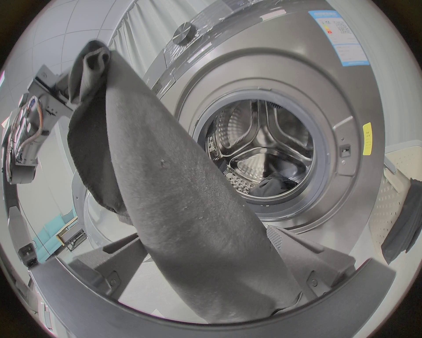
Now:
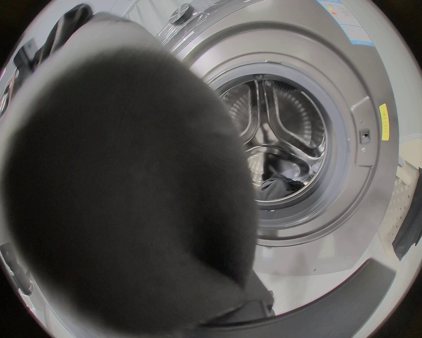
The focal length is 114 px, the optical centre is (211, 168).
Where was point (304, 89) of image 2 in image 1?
[290, 111]
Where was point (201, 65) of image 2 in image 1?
[204, 86]
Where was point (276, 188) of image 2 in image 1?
[272, 186]
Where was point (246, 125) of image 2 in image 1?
[247, 127]
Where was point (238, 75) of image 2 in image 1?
[235, 99]
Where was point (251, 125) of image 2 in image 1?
[252, 128]
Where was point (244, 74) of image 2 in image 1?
[239, 99]
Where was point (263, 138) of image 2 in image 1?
[264, 138]
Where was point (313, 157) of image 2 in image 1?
[309, 158]
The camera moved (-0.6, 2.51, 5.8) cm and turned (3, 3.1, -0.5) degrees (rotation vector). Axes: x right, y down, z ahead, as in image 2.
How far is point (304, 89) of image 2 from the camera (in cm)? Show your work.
Match in image 1: (290, 111)
Lens distortion: too large to triangulate
Estimated depth: about 11.2 cm
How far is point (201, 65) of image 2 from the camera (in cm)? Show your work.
Match in image 1: (204, 86)
Lens distortion: too large to triangulate
Estimated depth: about 16.4 cm
